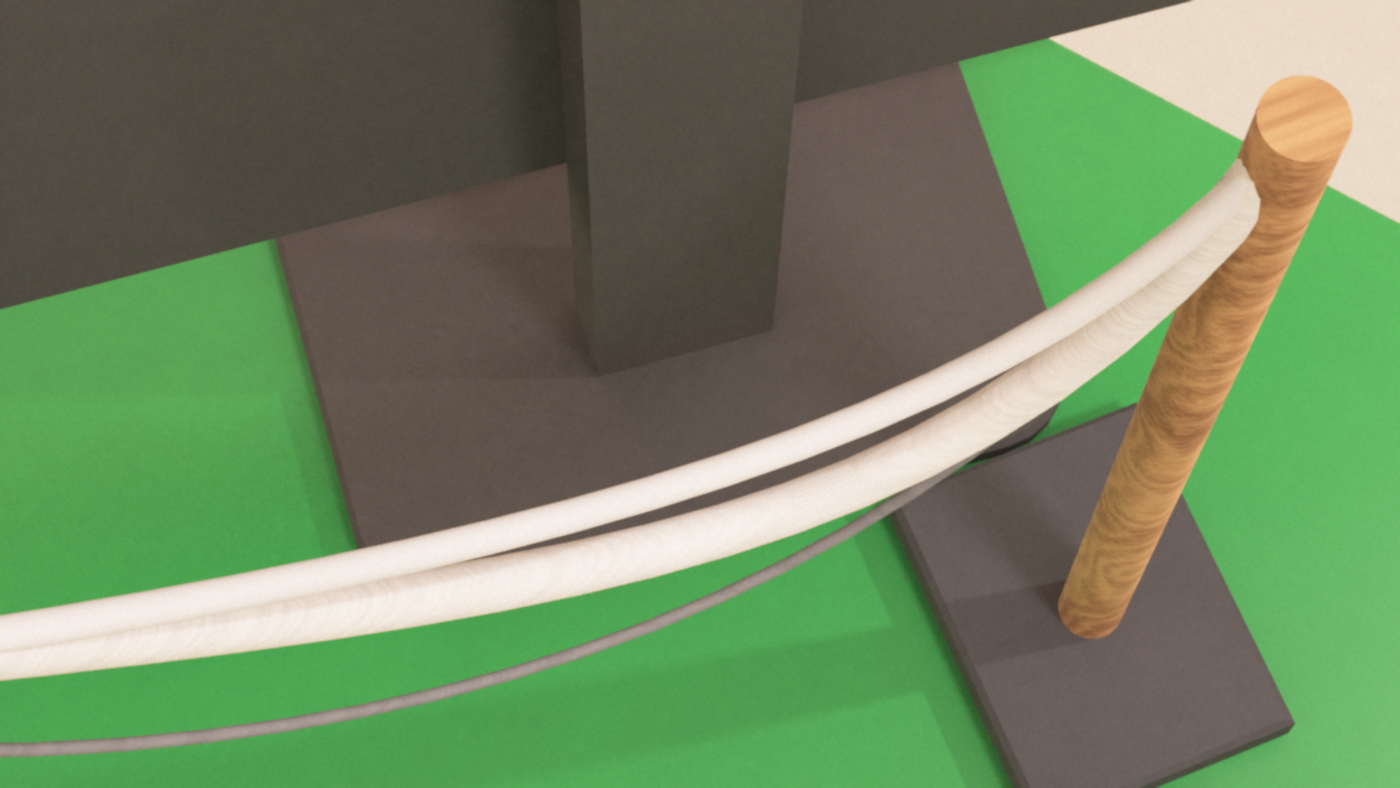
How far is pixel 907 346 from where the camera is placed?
953 mm

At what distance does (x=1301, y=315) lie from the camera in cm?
96.9

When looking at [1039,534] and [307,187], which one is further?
[1039,534]

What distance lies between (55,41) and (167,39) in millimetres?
27

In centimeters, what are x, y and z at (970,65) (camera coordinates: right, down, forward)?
(8.6, -10.4, 99.8)

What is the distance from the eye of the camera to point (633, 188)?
829 millimetres

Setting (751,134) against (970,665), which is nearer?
(751,134)

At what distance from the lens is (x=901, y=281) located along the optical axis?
0.960 m

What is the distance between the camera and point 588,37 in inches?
29.24

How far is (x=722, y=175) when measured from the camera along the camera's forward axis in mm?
838

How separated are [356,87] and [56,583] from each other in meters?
0.221

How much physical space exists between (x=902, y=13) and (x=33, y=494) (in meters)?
0.303

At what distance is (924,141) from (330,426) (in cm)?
20.3

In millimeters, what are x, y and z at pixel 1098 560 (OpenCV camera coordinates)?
(108, 45, 855)

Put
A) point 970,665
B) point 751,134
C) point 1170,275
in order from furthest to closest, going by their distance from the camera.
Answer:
point 970,665 > point 751,134 > point 1170,275

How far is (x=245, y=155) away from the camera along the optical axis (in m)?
0.807

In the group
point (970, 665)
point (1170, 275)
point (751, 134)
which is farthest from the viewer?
point (970, 665)

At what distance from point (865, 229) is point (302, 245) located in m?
0.172

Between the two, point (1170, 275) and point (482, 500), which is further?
point (482, 500)

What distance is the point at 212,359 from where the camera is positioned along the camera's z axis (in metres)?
0.959

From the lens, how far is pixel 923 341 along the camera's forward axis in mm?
953

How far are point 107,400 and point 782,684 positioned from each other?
0.727 ft

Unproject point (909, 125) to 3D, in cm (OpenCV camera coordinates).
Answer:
(6.5, -8.3, 97.9)
